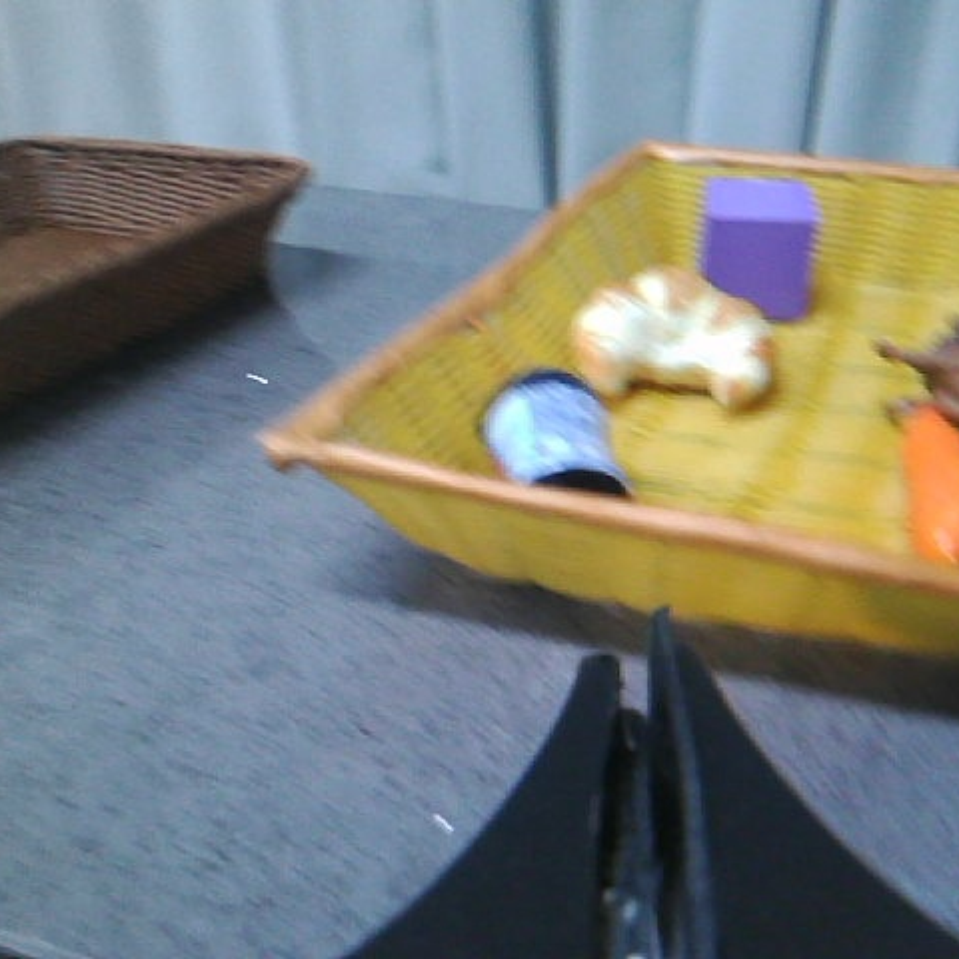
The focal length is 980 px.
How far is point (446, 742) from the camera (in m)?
0.29
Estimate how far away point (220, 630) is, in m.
0.33
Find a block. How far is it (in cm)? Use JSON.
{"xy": [762, 220], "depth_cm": 51.2}
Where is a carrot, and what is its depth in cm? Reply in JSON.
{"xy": [958, 494], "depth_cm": 33.5}
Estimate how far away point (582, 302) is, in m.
0.52
